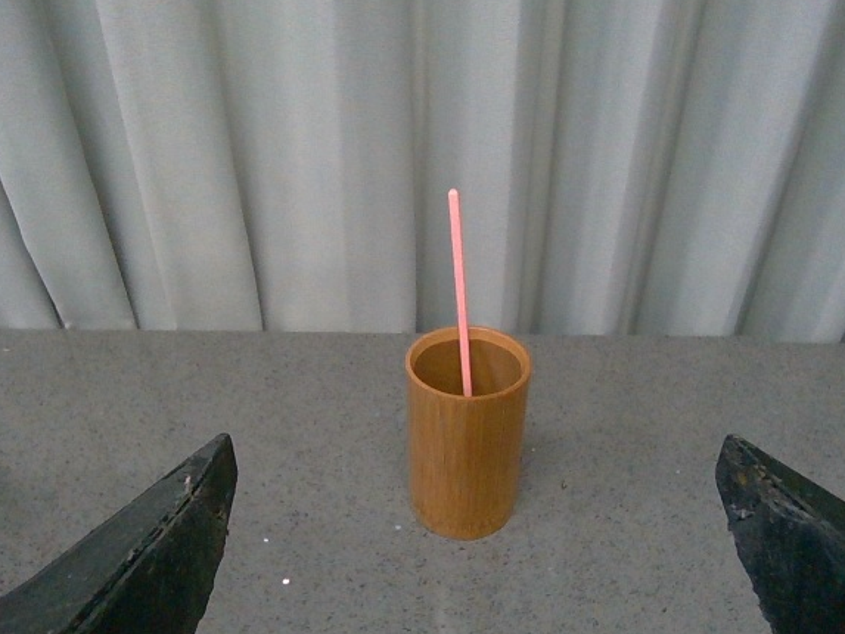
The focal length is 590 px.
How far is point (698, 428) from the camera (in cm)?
51.5
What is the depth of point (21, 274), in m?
0.626
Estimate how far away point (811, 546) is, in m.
0.078
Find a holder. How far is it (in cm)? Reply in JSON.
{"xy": [463, 446], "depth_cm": 36.7}
